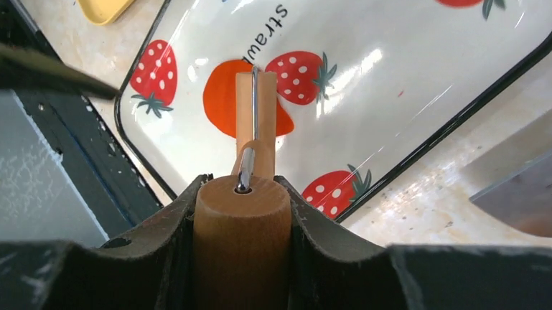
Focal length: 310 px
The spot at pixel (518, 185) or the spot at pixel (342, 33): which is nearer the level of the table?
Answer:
the spot at pixel (342, 33)
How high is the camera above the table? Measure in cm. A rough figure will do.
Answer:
27 cm
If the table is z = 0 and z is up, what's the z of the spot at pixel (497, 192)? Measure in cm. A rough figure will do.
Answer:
3 cm
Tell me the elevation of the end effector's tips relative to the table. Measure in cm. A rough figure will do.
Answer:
15 cm
